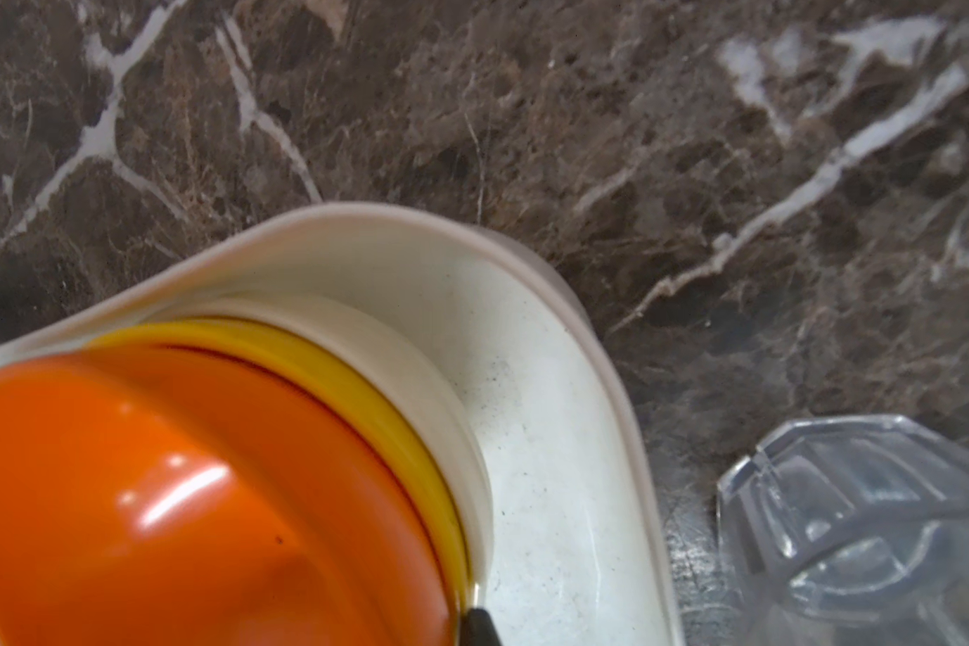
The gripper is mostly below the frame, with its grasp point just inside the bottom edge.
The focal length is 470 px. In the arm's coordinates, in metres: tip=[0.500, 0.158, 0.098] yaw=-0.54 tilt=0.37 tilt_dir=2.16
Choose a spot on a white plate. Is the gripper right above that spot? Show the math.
White plate: pixel (579, 597)
Spot straight below the gripper: (509, 454)
Offset right in the image ≈ 0.028 m
Offset up in the image ≈ -0.051 m
Image right, in the arm's axes = (cos(yaw), sin(yaw)) = (cos(-0.54), sin(-0.54)) = (0.858, -0.514)
Image up, in the arm's axes = (-sin(yaw), cos(yaw)) = (0.514, 0.858)
Move = offset right * image right + offset up * image up = 0.028 * (0.858, -0.514) + (-0.051) * (0.514, 0.858) = (-0.002, -0.058) m
Goal = tip + move = (0.500, 0.158) + (-0.002, -0.058) = (0.498, 0.100) m
Distance to move = sqrt((-0.002)^2 + (-0.058)^2) = 0.058 m
Lined up (within 0.02 m)? 0.058 >= 0.02, so no
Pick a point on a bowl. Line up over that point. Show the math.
Bowl: pixel (83, 518)
Spot straight below the gripper: (509, 454)
Offset right in the image ≈ -0.079 m
Offset up in the image ≈ 0.015 m, ignoring height (the point only appears below the landing spot because of the viewpoint)
Image right, in the arm's axes = (cos(yaw), sin(yaw)) = (cos(-0.54), sin(-0.54)) = (0.858, -0.514)
Image up, in the arm's axes = (-sin(yaw), cos(yaw)) = (0.514, 0.858)
Move = offset right * image right + offset up * image up = -0.079 * (0.858, -0.514) + 0.015 * (0.514, 0.858) = (-0.060, 0.053) m
Goal = tip + move = (0.500, 0.158) + (-0.060, 0.053) = (0.440, 0.211) m
Distance to move = sqrt((-0.060)^2 + 0.053^2) = 0.080 m
Lined up before moving (within 0.02 m)? 0.080 >= 0.02, so no
